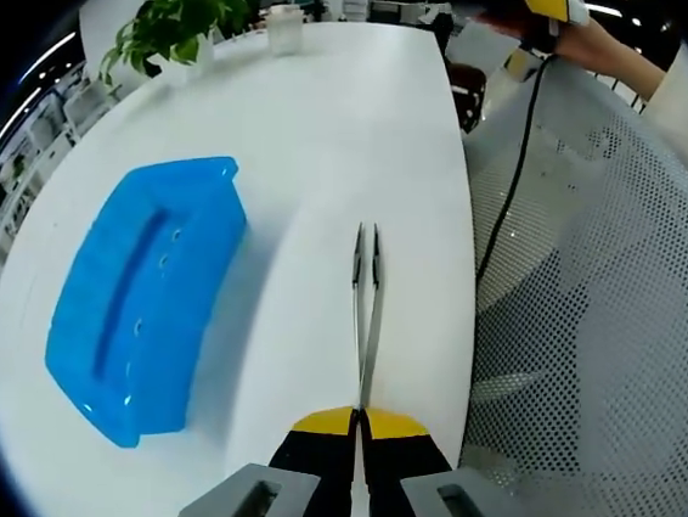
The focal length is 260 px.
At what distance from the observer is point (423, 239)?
0.174 meters

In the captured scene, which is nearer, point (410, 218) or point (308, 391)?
point (308, 391)

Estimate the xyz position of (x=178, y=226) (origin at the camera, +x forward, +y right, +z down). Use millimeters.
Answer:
(179, -137, -29)

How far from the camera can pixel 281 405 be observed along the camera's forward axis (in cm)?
11.8

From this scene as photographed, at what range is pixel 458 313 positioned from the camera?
144 mm

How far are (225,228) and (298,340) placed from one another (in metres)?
0.084

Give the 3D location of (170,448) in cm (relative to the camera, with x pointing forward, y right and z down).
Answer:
(9.8, -11.1, 11.1)

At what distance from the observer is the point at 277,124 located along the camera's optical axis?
0.857 ft

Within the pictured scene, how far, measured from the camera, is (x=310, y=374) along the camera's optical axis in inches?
5.03

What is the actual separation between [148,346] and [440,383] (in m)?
0.151

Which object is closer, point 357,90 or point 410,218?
point 410,218

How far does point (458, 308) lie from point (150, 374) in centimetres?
17.6

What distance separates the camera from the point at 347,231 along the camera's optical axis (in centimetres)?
17.7

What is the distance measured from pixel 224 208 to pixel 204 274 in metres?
0.042

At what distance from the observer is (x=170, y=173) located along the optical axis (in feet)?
0.496

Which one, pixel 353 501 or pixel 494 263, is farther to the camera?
pixel 494 263

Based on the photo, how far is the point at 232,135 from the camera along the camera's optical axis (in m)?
0.255

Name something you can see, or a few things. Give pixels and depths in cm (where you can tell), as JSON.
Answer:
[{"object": "clear cup", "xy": [285, 28]}, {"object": "white table", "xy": [360, 112], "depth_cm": 27.3}, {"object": "white mesh chair", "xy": [591, 332]}, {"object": "blue plastic container", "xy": [142, 296], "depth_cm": 14.7}]
